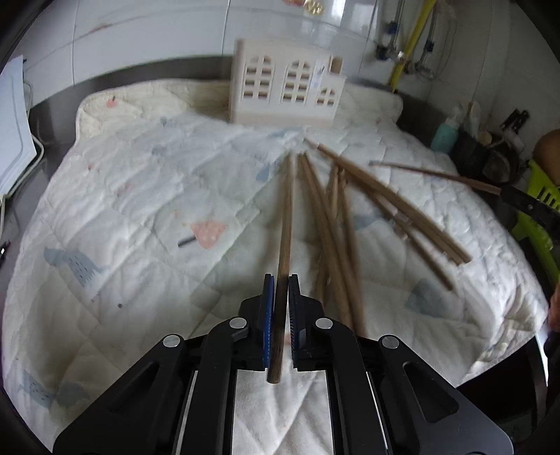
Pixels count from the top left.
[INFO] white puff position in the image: can't see any white puff
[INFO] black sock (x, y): not in view
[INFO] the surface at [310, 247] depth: 6.4 inches
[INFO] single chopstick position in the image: [286, 217]
